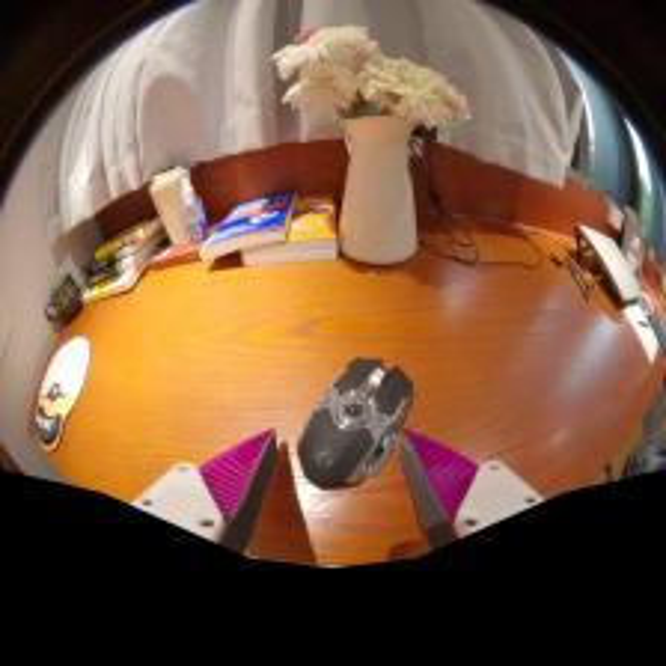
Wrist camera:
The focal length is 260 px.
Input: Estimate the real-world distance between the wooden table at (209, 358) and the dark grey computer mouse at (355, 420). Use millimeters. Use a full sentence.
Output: The straight-line distance between the wooden table at (209, 358) and the dark grey computer mouse at (355, 420) is 186 millimeters.
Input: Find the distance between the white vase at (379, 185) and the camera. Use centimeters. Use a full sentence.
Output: The z-distance from the camera to the white vase at (379, 185) is 30.3 centimeters.
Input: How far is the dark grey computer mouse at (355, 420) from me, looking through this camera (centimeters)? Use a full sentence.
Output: The dark grey computer mouse at (355, 420) appears at a camera distance of 17.7 centimeters.
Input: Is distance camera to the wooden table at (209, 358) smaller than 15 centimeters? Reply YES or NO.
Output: NO
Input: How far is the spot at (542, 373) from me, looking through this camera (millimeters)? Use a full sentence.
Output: From the viewpoint of this photo, the spot at (542, 373) is 225 millimeters away.
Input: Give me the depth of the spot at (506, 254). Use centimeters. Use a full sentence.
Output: In this image, the depth of the spot at (506, 254) is roughly 40.5 centimeters.
